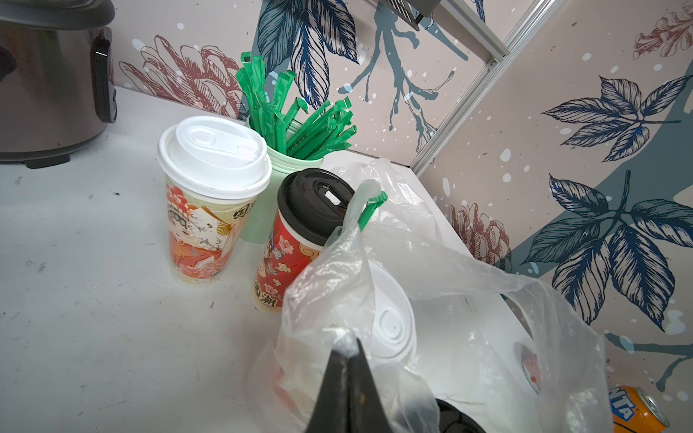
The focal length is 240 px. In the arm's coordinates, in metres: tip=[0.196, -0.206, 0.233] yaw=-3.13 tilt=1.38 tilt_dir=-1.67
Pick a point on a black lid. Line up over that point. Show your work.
Black lid: pixel (311, 214)
Spot straight below the gripper: below the image
Offset right in the image ~ -0.009 m
Offset up in the image ~ 0.117 m
Image right, in the arm's axes = (cos(yaw), sin(yaw)) = (cos(-3.13), sin(-3.13)) = (-1.000, -0.012)
Image up, in the arm's axes = (-sin(yaw), cos(yaw)) = (0.012, -1.000)
Move = offset right * image right + offset up * image up = -0.009 * (-1.000, -0.012) + 0.117 * (0.012, -1.000) = (0.010, -0.117) m
Goal = tip + move = (0.196, -0.206) + (0.010, -0.117) = (0.206, -0.323) m
Length of the move = sqrt(0.010**2 + (-0.117)**2) = 0.117 m
Lined up before the move (within 0.02 m)? 0.117 >= 0.02, so no
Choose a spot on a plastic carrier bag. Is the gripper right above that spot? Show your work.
Plastic carrier bag: pixel (456, 368)
Spot straight below the gripper: below the image
Offset right in the image ~ 0.332 m
Offset up in the image ~ 0.116 m
Image right, in the arm's axes = (cos(yaw), sin(yaw)) = (cos(-3.13), sin(-3.13)) = (-1.000, -0.012)
Image up, in the arm's axes = (-sin(yaw), cos(yaw)) = (0.012, -1.000)
Move = offset right * image right + offset up * image up = 0.332 * (-1.000, -0.012) + 0.116 * (0.012, -1.000) = (-0.331, -0.120) m
Goal = tip + move = (0.196, -0.206) + (-0.331, -0.120) = (-0.135, -0.326) m
Length of the move = sqrt((-0.331)**2 + (-0.120)**2) = 0.352 m
Lined up (within 0.02 m)? 0.352 >= 0.02, so no
